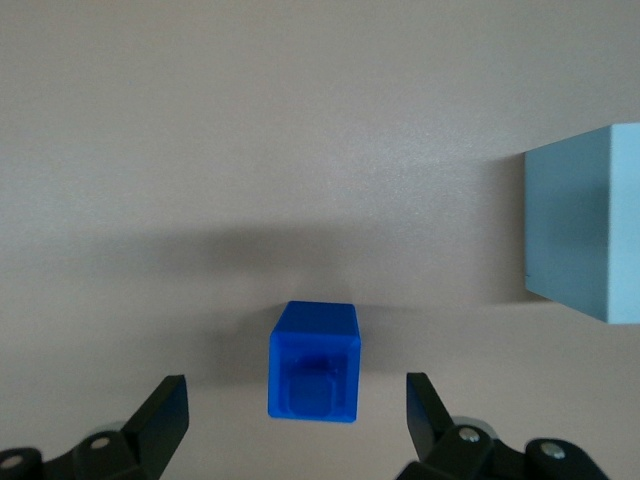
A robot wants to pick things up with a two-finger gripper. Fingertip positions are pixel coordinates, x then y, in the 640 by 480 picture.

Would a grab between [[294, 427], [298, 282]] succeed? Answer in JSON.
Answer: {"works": true}

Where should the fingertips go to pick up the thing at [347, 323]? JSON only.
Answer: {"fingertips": [[256, 355], [376, 361]]}

